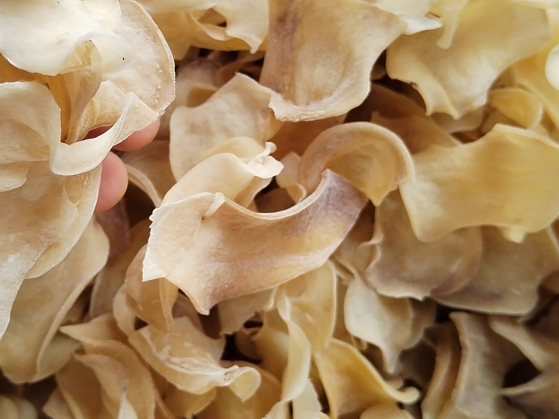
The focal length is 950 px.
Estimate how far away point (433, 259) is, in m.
0.273
